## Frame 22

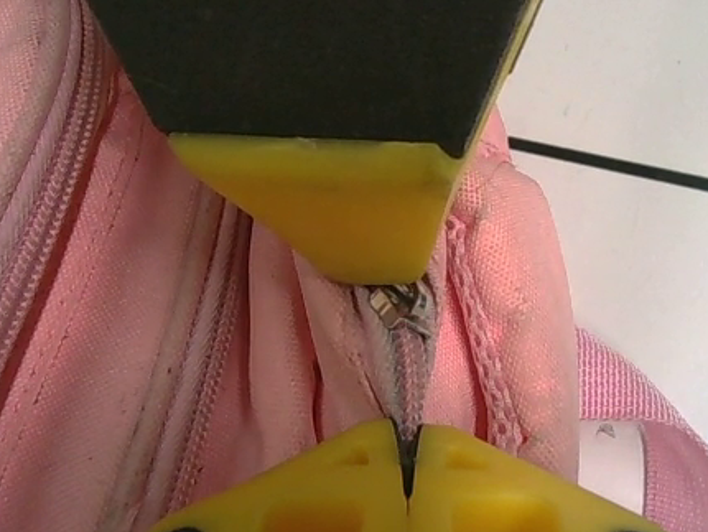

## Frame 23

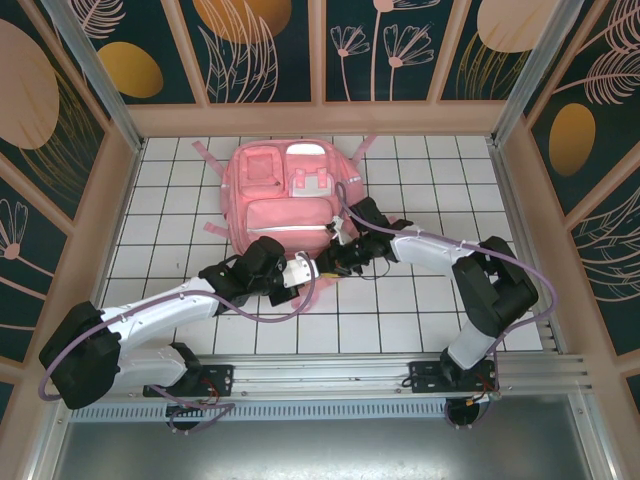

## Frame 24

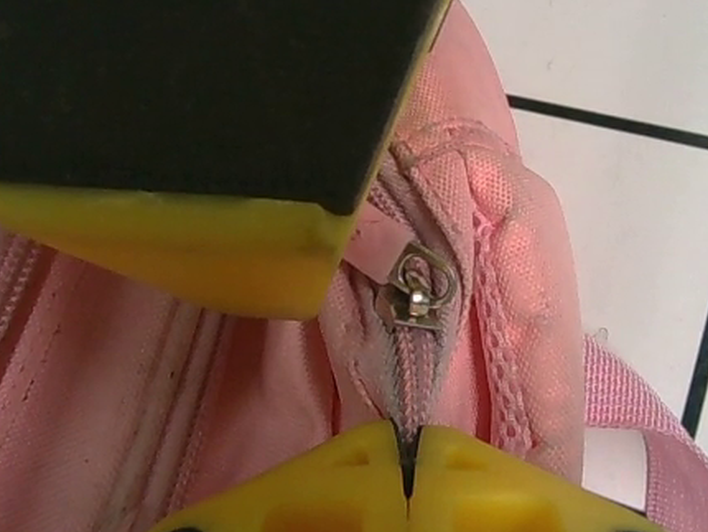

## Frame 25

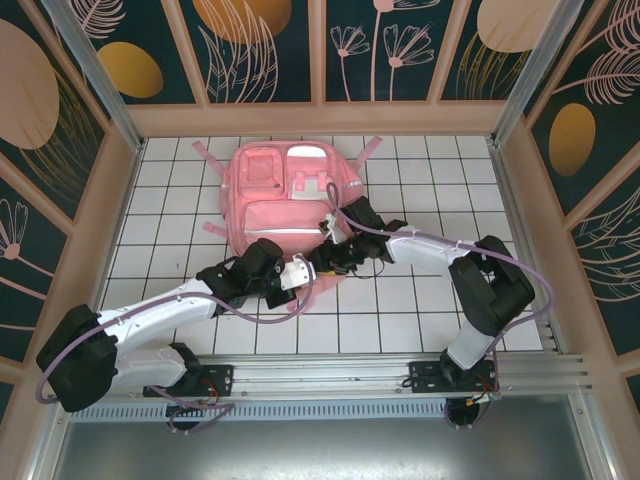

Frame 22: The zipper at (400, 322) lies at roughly 9.8 cm from the camera.
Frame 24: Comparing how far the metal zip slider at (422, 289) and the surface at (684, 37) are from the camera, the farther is the surface at (684, 37).
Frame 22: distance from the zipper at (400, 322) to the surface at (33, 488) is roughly 6.4 cm
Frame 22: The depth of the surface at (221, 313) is 12.2 cm.
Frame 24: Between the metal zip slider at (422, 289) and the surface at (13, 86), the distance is 6.5 cm.
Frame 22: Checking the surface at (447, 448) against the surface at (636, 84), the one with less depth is the surface at (447, 448).
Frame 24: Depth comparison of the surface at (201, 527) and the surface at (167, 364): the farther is the surface at (167, 364).
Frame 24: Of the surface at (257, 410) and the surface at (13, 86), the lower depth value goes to the surface at (13, 86).
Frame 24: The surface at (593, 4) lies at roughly 18.7 cm from the camera.
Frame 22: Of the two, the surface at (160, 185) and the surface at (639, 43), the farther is the surface at (639, 43).
